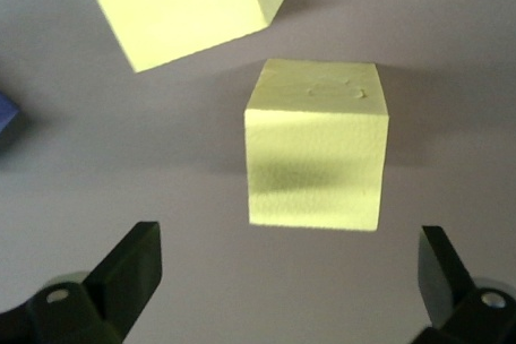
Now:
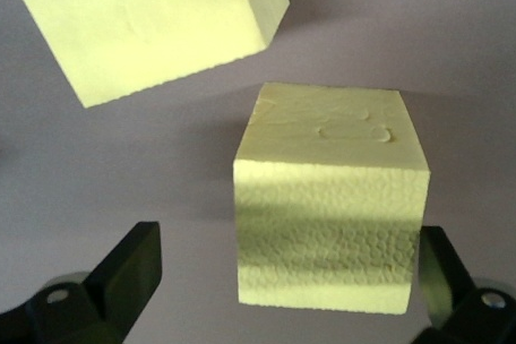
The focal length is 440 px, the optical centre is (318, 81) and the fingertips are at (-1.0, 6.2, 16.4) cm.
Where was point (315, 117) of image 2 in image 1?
[306, 82]
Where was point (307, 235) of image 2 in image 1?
[300, 167]
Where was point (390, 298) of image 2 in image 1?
[365, 217]
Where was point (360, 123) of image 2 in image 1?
[341, 86]
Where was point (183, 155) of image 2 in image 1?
[203, 118]
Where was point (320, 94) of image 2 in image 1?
[312, 66]
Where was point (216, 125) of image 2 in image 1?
[230, 93]
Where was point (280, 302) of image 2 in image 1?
[280, 222]
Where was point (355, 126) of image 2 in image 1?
[337, 87]
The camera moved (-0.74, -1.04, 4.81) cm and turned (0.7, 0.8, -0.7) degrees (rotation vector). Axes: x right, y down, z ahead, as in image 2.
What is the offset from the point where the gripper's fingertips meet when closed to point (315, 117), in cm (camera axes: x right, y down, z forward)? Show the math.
Match in image 1: (306, 82)
Lens distortion: small
Without the rotation = (306, 82) rotated by (-0.7, -0.8, 0.7) degrees = (300, 87)
Parallax in y = 87 - 117 = -30 px
Pixels from centre = 87 - 81 = 6 px
Depth = (focal length * move down - pixels from centre * move ahead) / parallax = (440 * (-1.04) - 6 * 4.81) / (-30) = (-457.6 - 28.86) / (-30) = -486.46 / (-30) = 16.2 cm
Right of the camera = (x - centre x) * depth / focal length = (315 - 318) * 16.2 / 440 = -0.1 cm
Down from the camera = (y - centre y) * depth / focal length = (117 - 81) * 16.2 / 440 = 1.3 cm
Offset = (right, down, depth) - fingertips = (-0.1, 1.3, 16.2) - (-1.0, 6.2, 16.4) = (0.9, -4.9, -0.2) cm
Would the fingertips close on that exact spot? no
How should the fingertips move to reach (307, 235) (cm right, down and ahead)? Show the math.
Match in image 1: (300, 167)
Lens distortion: small
Without the rotation = (300, 167) rotated by (-0.7, -0.8, 0.7) degrees = (293, 172)
Parallax in y = 172 - 235 = -63 px
Pixels from centre = 172 - 81 = 91 px
Depth = (focal length * move down - pixels from centre * move ahead) / parallax = (440 * (-1.04) - 91 * 4.81) / (-63) = (-457.6 - 437.71) / (-63) = -895.31 / (-63) = 14.2 cm
Right of the camera = (x - centre x) * depth / focal length = (307 - 318) * 14.2 / 440 = -0.4 cm
Down from the camera = (y - centre y) * depth / focal length = (235 - 81) * 14.2 / 440 = 5.0 cm
Offset = (right, down, depth) - fingertips = (-0.4, 5.0, 14.2) - (-1.0, 6.2, 16.4) = (0.6, -1.2, -2.2) cm
Would the fingertips close on that exact spot? maybe
